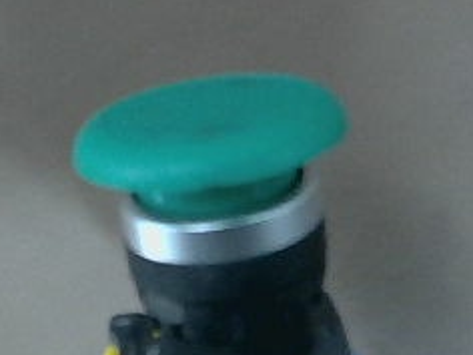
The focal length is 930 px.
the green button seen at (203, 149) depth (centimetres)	14
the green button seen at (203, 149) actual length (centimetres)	4
